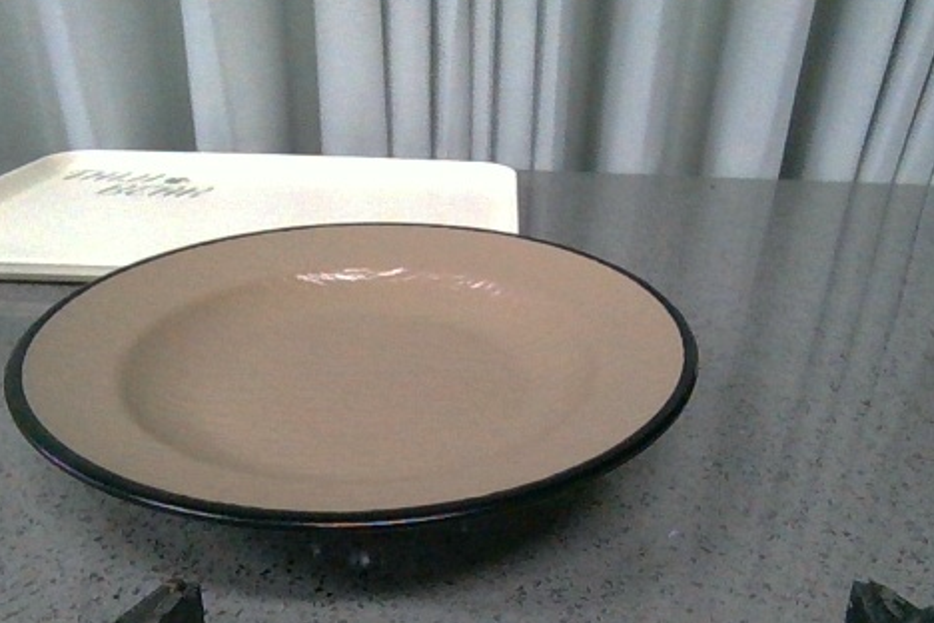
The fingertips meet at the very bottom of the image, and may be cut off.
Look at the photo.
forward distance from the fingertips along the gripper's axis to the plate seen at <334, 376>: 7.9in.
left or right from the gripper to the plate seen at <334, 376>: Left.
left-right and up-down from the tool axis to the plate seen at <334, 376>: Left: 2.0in / down: 2.7in.
